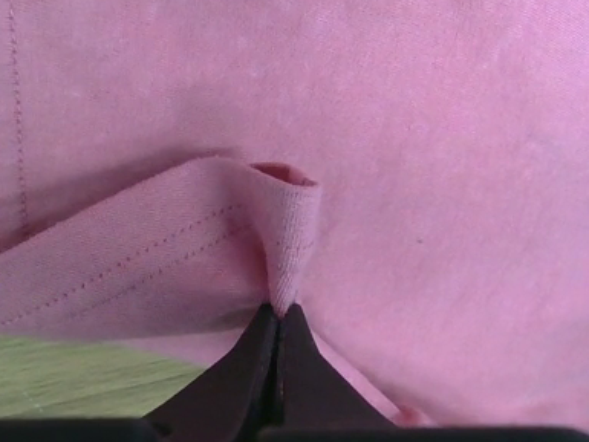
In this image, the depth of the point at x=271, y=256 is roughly 15 cm.
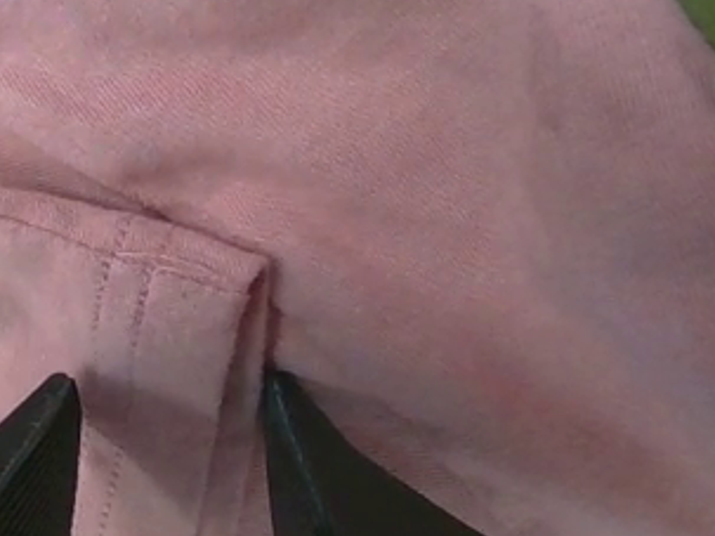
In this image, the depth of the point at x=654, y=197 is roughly 12 cm.
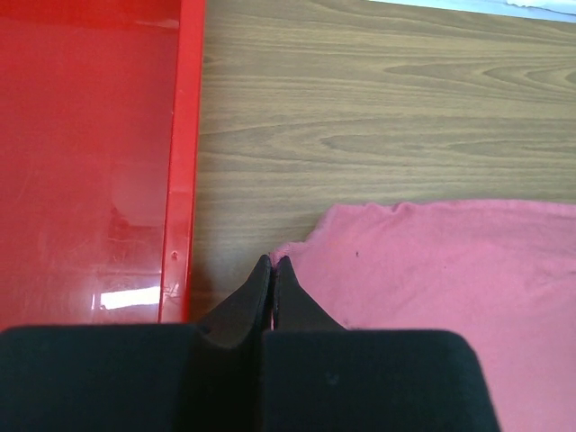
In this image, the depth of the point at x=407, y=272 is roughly 27 cm.
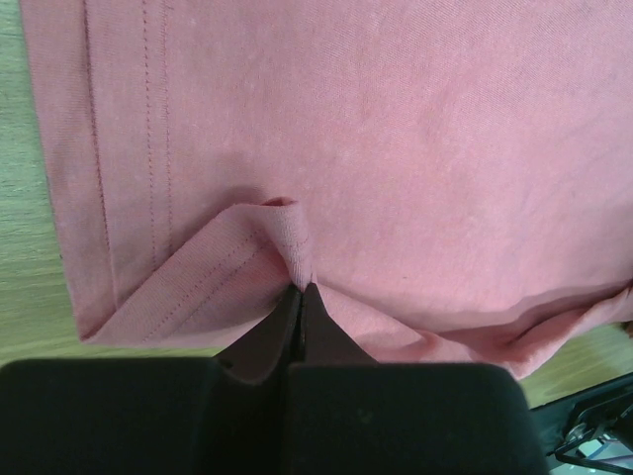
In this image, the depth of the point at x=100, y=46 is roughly 11 cm.
